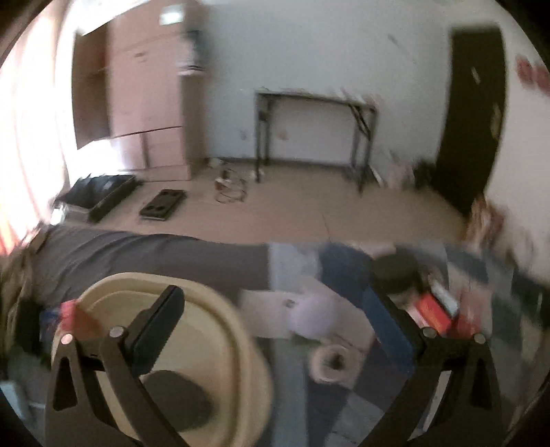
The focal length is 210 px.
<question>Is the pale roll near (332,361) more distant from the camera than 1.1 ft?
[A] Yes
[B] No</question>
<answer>B</answer>
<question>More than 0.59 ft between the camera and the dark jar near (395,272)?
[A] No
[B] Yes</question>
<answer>B</answer>
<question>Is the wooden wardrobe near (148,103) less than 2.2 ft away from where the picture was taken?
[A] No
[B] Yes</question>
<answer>A</answer>
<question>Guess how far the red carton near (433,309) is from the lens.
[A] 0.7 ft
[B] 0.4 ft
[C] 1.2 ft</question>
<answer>A</answer>
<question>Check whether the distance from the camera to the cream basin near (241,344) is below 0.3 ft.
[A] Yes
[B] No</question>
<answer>B</answer>
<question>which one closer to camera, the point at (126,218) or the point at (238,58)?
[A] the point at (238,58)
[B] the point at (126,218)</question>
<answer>B</answer>
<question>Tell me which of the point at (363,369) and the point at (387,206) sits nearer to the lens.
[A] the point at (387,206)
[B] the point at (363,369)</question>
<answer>B</answer>
